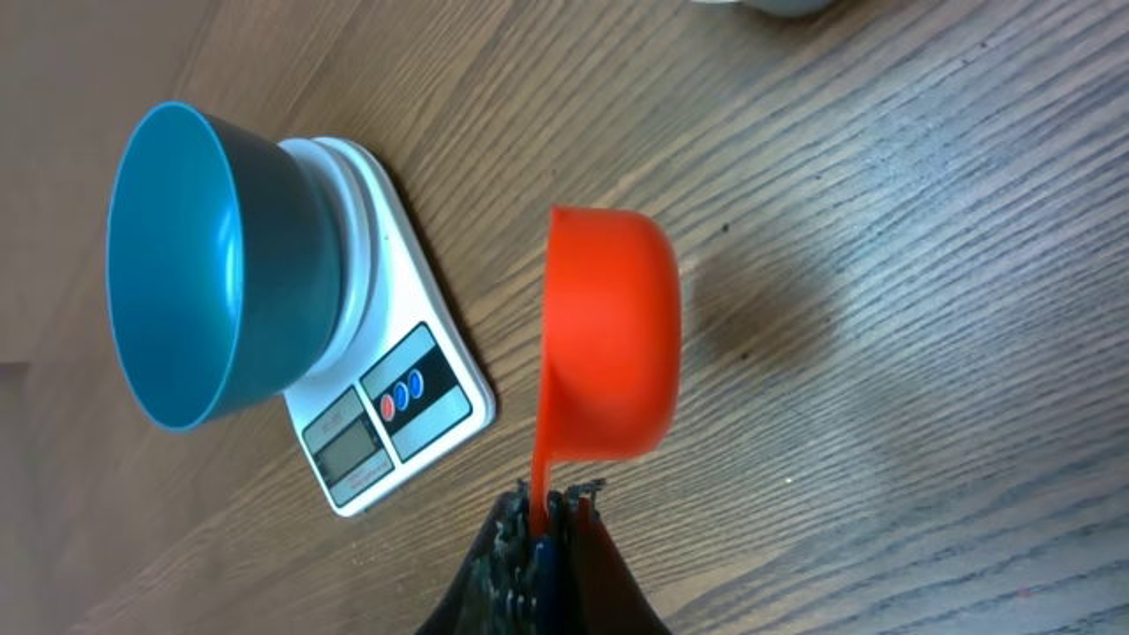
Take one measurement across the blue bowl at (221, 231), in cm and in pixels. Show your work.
Real size ≈ 13.7 cm
Opposite edges: (224, 122), (224, 415)
Size in pixels = 415 - 122 = 293 px
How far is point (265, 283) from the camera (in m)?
0.25
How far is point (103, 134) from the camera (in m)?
0.55
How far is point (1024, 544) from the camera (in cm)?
17.5
